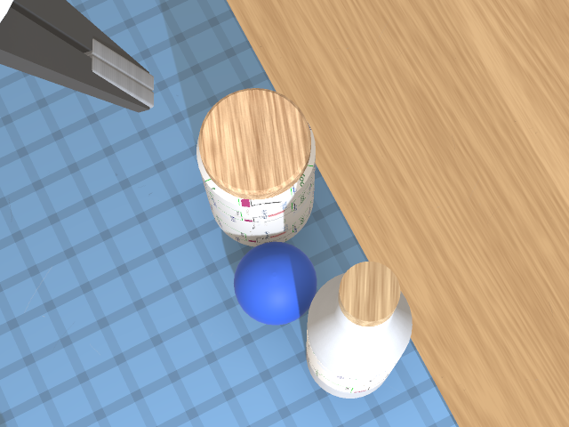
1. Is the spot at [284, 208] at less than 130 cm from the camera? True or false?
true
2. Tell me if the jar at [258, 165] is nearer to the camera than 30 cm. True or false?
false
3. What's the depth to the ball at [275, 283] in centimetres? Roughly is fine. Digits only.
72
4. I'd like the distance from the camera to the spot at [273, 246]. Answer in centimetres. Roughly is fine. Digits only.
73
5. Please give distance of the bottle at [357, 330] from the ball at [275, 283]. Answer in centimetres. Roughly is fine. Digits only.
16
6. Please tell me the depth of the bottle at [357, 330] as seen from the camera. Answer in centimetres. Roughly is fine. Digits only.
57
